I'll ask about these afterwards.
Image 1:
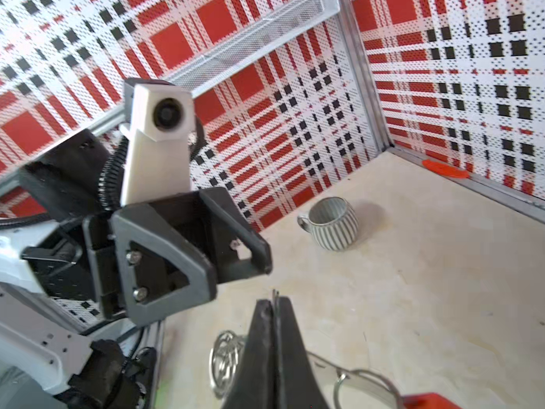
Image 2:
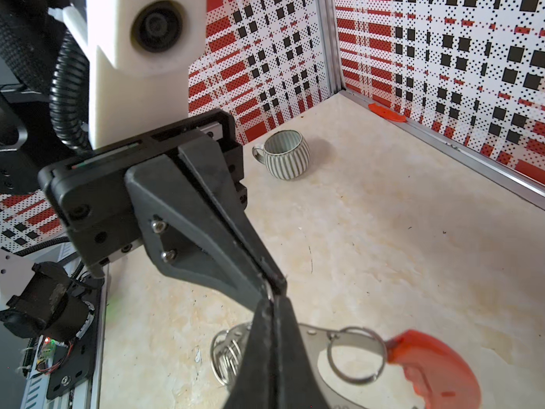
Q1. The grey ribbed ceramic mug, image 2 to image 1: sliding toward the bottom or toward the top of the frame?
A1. toward the bottom

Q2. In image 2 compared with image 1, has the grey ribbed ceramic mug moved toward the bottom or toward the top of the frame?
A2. toward the top

